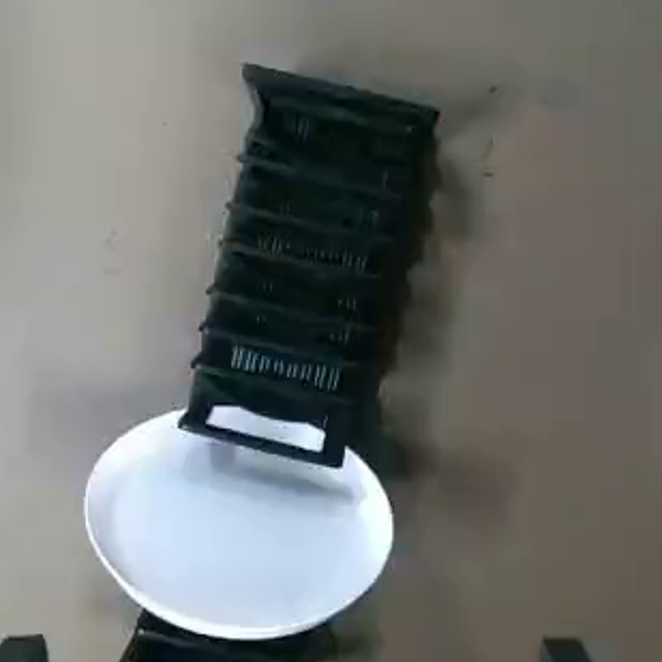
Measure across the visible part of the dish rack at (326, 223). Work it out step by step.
Actual size ≈ 12.6 cm
Edge pixels: (221, 253), (405, 285)
Size in pixels = √((405 − 221)² + (285 − 253)²) = 187 px
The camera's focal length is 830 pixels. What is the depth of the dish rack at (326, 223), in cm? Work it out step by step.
Depth = focal length × actual size ÷ size in pixels = 830 × 12.6 ÷ 187 = 55.9 cm
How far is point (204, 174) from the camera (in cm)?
57.1
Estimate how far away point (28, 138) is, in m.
0.571
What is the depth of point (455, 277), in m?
0.572
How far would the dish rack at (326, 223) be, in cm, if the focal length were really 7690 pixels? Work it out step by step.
Depth = focal length × actual size ÷ size in pixels = 7690 × 12.6 ÷ 187 = 518.1 cm
